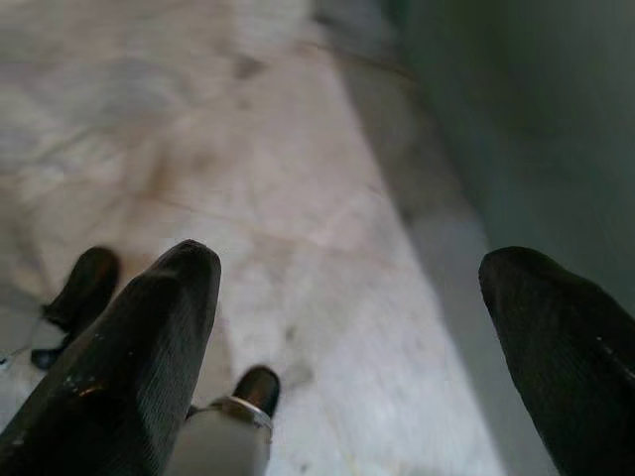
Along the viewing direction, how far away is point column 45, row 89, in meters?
The range from the camera to point column 45, row 89 is 0.801 m.
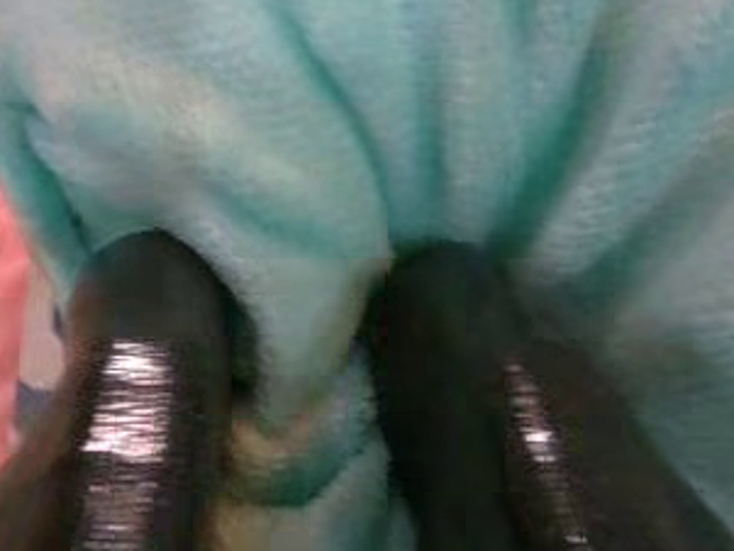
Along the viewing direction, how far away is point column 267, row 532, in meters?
The range from the camera to point column 267, row 532 is 0.081 m.
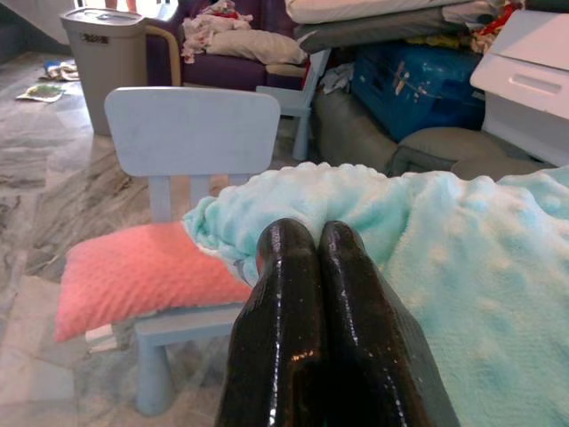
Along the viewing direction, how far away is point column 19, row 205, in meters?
The range from the camera to point column 19, row 205 is 1.405 m.
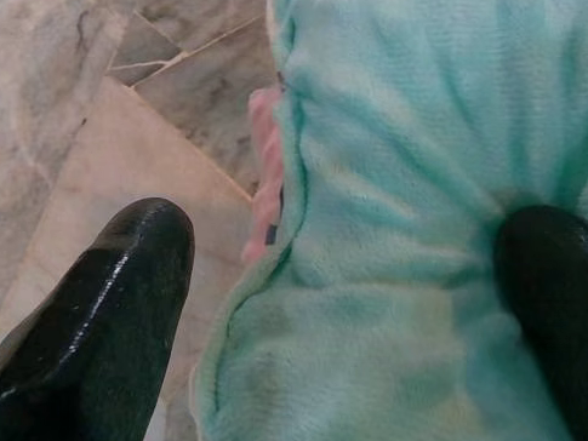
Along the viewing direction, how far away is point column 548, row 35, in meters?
The range from the camera to point column 548, row 35 is 0.090 m.
